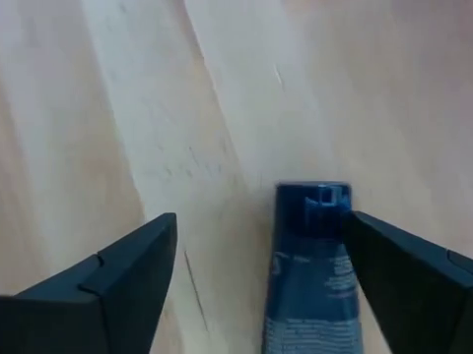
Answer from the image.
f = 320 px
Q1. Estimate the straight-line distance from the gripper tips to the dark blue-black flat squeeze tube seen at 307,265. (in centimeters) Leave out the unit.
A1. 2

